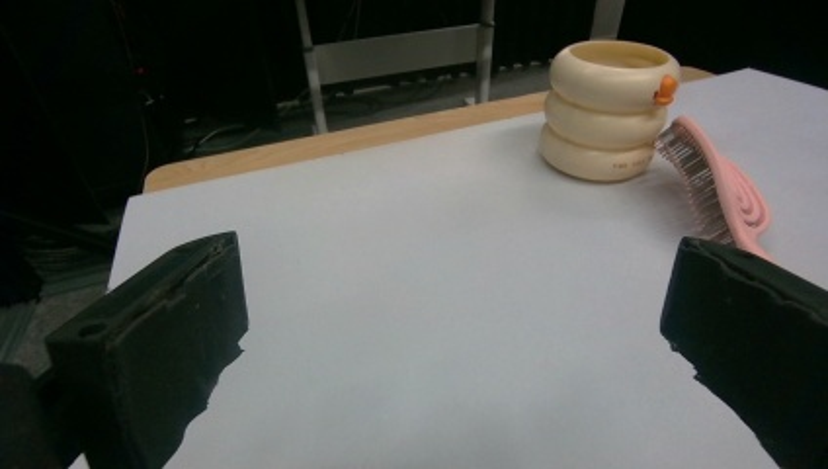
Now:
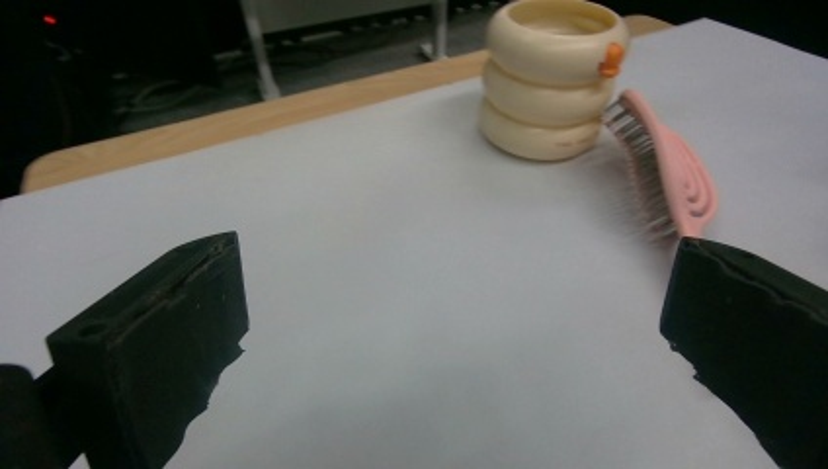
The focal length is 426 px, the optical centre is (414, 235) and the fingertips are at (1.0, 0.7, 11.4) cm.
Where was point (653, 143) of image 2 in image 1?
[707, 162]
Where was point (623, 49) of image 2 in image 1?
[676, 82]
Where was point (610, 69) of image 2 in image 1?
[664, 97]
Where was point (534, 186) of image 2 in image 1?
[590, 203]
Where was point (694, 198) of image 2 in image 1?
[747, 210]
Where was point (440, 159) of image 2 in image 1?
[503, 178]
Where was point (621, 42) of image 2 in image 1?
[674, 75]
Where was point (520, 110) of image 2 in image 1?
[580, 134]
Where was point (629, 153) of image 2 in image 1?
[684, 173]
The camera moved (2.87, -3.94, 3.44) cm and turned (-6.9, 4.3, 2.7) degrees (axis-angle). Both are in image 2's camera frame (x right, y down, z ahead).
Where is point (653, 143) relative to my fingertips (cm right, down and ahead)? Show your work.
Same point in image 1: (707, 162)
Lens distortion: small
Corrected for the turn = (707, 162) rotated by (6.9, -4.3, -2.7) degrees = (665, 100)
Disparity in y = 100 - 143 = -43 px
Pixels from centre = 100 - 235 = -135 px
Depth = (focal length * move down - pixels from centre * move ahead) / disparity = (426 * (-3.94) - (-135) * 3.44) / (-43) = (-1678.44 - (-464.4)) / (-43) = -1214.04 / (-43) = 28.2 cm
Right of the camera ≈ 16.0 cm
Down from the camera ≈ -6.2 cm
Offset = (right, down, depth) - fingertips = (16.0, -6.2, 28.2) - (1.0, 0.7, 11.4) = (15.0, -6.9, 16.8) cm
Between the fingers? no
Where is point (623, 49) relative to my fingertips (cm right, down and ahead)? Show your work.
Same point in image 1: (676, 82)
Lens distortion: small
Corrected for the turn = (676, 82) rotated by (6.9, -4.3, -2.7) degrees = (638, 17)
Disparity in y = 17 - 49 = -32 px
Pixels from centre = 17 - 235 = -218 px
Depth = (focal length * move down - pixels from centre * move ahead) / disparity = (426 * (-3.94) - (-218) * 3.44) / (-32) = (-1678.44 - (-749.92)) / (-32) = -928.52 / (-32) = 29.0 cm
Right of the camera ≈ 14.5 cm
Down from the camera ≈ -12.8 cm
Offset = (right, down, depth) - fingertips = (14.5, -12.8, 29.0) - (1.0, 0.7, 11.4) = (13.5, -13.5, 17.6) cm
Between the fingers? no
